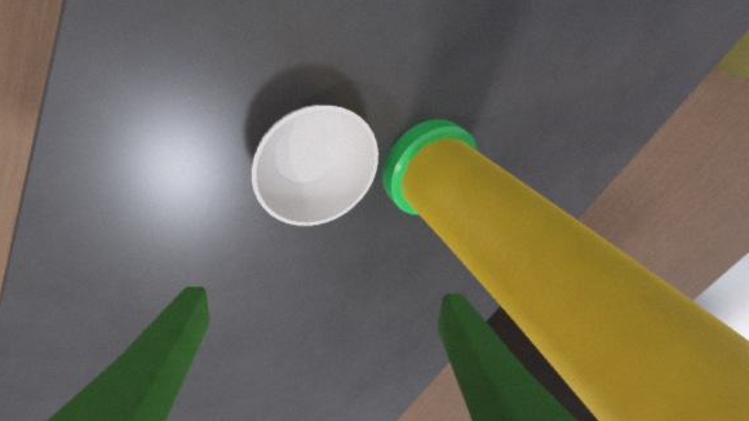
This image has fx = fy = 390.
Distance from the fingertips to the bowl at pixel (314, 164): 0.203 meters.
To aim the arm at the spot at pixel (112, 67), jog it 0.130 meters left and 0.074 meters up.
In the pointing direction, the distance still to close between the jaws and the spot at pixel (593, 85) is 0.298 meters.
